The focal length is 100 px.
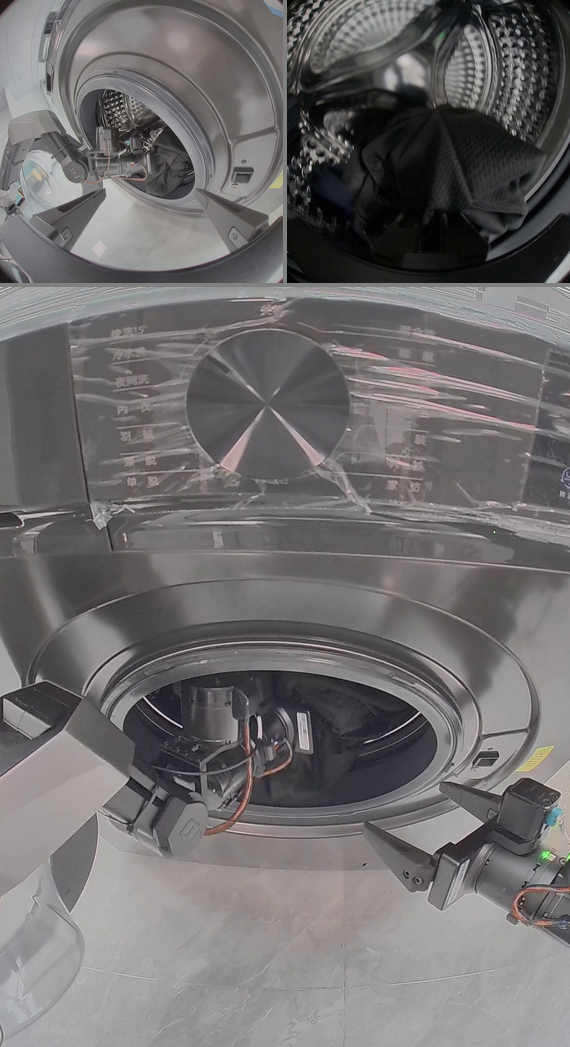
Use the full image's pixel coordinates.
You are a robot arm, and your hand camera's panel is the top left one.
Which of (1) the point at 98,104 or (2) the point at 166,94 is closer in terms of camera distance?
(2) the point at 166,94

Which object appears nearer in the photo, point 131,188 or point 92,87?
point 92,87

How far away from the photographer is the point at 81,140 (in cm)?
30.7

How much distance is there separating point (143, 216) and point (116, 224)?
0.629 feet

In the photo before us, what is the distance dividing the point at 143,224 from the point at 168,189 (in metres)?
0.399

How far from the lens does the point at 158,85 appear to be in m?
0.067

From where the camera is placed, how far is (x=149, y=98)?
0.076 metres

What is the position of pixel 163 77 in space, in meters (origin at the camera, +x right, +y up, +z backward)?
(0.016, 0.049, -0.063)

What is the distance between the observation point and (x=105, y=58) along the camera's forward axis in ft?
0.251

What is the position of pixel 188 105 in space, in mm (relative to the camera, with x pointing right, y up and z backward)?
(35, 27, -65)

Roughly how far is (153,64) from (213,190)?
154 mm

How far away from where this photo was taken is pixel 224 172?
7.6cm

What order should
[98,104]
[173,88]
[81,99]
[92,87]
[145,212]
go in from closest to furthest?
[173,88] → [92,87] → [81,99] → [98,104] → [145,212]

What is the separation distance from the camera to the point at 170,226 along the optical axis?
37.0 centimetres

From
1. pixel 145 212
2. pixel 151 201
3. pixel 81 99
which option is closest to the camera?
pixel 81 99

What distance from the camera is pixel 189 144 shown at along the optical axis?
0.081m

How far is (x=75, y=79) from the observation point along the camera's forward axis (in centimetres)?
12.9

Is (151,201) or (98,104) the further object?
(151,201)

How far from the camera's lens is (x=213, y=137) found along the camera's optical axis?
0.067 metres

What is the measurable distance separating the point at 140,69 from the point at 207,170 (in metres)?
0.115

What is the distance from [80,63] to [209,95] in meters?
0.162

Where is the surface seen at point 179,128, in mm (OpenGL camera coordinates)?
(32, 11, -78)

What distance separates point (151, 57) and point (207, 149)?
0.089 m
